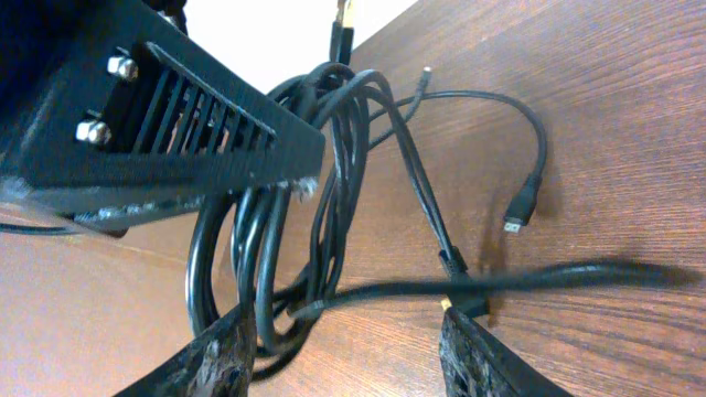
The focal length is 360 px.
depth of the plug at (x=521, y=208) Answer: 247 mm
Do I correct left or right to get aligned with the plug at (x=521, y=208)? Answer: Right
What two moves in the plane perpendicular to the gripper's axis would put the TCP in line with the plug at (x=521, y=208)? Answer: 117 mm to the right, 39 mm down
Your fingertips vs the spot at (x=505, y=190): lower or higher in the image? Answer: Lower
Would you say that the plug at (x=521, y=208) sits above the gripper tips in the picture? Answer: Yes
